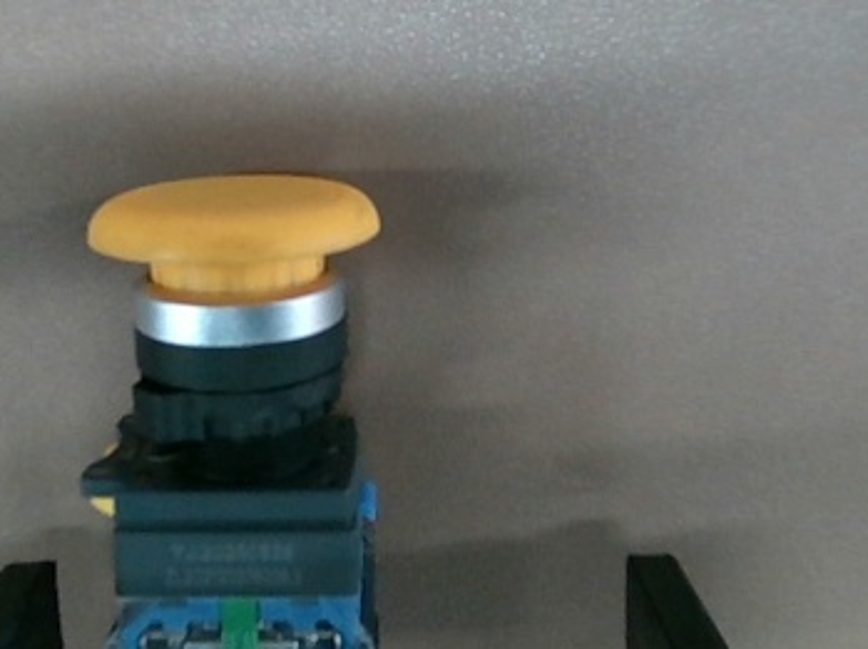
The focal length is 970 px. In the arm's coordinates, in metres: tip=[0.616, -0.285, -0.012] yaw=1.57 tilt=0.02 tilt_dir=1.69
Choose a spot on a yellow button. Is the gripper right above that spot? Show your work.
Yellow button: pixel (215, 234)
Where the gripper would land: (343, 575)
Gap right in the image ≈ -0.015 m
Gap up in the image ≈ 0.062 m
Image right, in the arm's axes = (cos(yaw), sin(yaw)) = (cos(1.57), sin(1.57)) = (0.001, 1.000)
Image up, in the arm's axes = (-sin(yaw), cos(yaw)) = (-1.000, 0.001)
Move = gap right × image right + gap up × image up = -0.015 × (0.001, 1.000) + 0.062 × (-1.000, 0.001) = (-0.062, -0.015) m
New position = tip + move = (0.616, -0.285) + (-0.062, -0.015) = (0.554, -0.300) m
Distance to move = √((-0.062)² + (-0.015)²) = 0.064 m
Lined up (within 0.02 m)? 0.064 ≥ 0.02, so no
